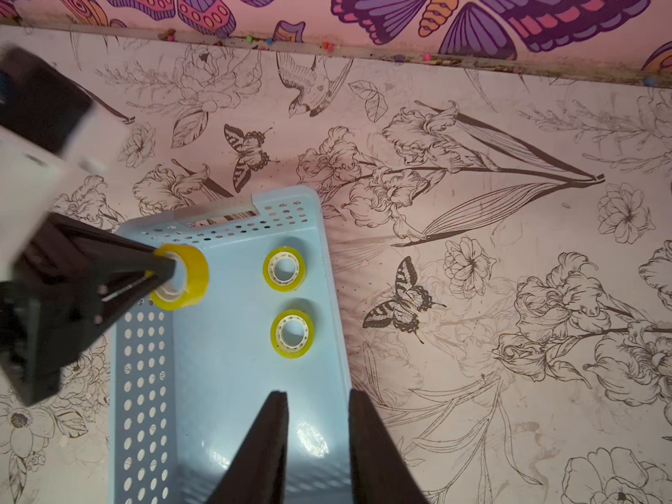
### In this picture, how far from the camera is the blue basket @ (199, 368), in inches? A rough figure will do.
roughly 13 inches

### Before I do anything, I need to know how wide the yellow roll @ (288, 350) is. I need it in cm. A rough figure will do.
roughly 5 centimetres

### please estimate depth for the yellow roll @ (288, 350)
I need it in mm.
roughly 306 millimetres

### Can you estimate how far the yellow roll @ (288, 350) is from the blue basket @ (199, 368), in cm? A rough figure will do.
roughly 11 centimetres

